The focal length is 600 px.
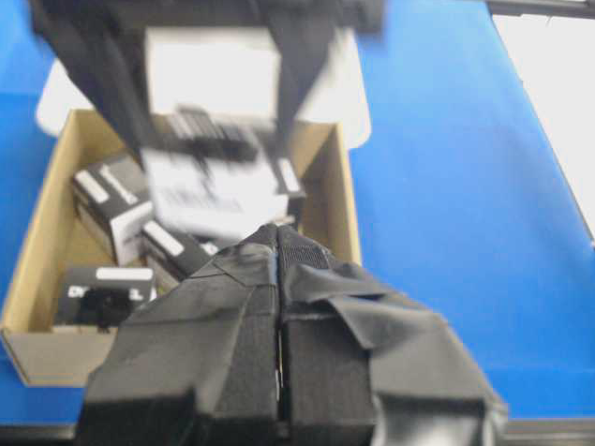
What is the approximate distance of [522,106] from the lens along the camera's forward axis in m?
0.659

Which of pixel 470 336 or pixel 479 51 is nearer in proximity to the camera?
pixel 470 336

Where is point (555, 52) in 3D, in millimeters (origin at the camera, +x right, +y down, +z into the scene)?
(331, -220, 767)

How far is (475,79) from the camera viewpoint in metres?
0.683

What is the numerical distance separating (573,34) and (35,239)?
0.735 meters

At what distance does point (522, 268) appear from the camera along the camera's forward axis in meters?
0.507

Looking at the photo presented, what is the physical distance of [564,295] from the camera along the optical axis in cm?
49.3

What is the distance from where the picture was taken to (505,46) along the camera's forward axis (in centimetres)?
73.7

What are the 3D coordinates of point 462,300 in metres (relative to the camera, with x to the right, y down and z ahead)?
(0.131, 0.062, 0.478)

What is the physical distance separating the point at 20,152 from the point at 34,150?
0.040 ft

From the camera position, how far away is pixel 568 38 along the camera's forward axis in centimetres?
79.3

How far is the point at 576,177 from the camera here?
0.602 meters

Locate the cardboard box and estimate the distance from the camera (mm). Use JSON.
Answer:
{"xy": [36, 251], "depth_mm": 388}

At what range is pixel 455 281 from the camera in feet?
1.607

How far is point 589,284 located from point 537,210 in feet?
0.277

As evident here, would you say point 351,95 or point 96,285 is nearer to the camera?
point 96,285

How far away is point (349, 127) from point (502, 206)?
0.160 m
